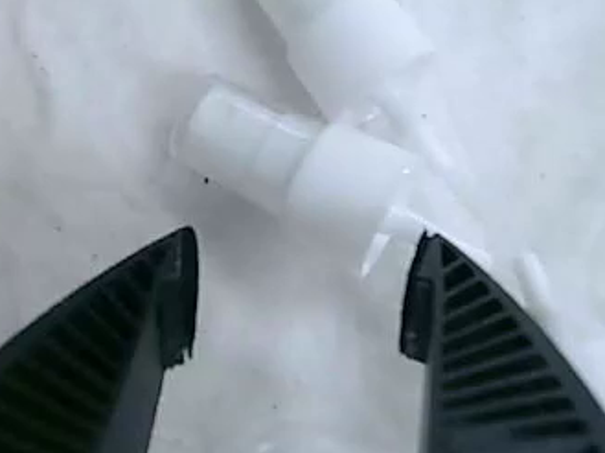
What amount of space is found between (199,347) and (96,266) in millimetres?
26

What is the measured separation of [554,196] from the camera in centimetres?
17.7

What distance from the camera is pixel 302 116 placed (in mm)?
171

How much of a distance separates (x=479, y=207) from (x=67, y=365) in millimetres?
98

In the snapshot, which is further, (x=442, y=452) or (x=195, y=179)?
(x=195, y=179)

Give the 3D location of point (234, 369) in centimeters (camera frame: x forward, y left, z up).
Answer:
(16.6, 1.4, -2.8)

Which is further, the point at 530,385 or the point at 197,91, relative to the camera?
the point at 197,91

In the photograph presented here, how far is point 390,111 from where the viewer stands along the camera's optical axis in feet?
0.56

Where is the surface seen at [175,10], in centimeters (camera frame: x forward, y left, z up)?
(17.1, 2.7, 4.6)

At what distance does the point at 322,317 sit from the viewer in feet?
0.56

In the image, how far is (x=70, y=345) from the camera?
109mm

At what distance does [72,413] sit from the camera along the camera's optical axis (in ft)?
0.32

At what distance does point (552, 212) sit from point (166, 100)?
3.30 inches

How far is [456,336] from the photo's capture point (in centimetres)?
11.4

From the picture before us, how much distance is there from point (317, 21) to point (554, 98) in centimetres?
5.7

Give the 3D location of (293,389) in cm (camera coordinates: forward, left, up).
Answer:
(16.8, 0.2, -3.2)

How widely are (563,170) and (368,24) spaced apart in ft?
0.18

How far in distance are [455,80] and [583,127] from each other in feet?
0.10

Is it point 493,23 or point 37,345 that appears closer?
point 37,345

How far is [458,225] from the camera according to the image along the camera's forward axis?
0.17m

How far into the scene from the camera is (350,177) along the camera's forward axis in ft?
0.48
